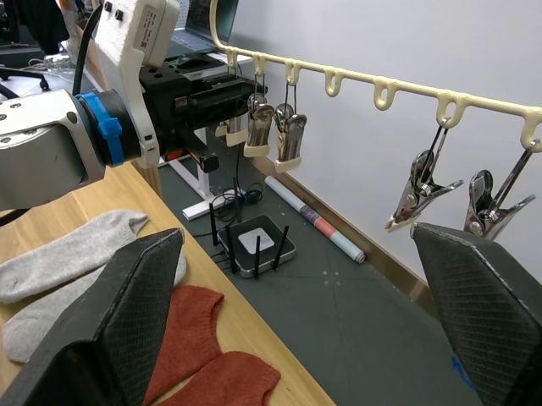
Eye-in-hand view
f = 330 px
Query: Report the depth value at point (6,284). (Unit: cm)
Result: 35.1 centimeters.
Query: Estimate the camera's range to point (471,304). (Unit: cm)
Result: 7.6 centimeters.
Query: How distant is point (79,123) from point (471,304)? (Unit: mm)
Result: 216 millimeters.
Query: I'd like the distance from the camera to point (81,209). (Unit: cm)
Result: 46.8 centimeters.
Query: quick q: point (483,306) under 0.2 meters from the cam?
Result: Yes.
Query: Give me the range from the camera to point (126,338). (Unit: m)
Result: 0.066 meters.
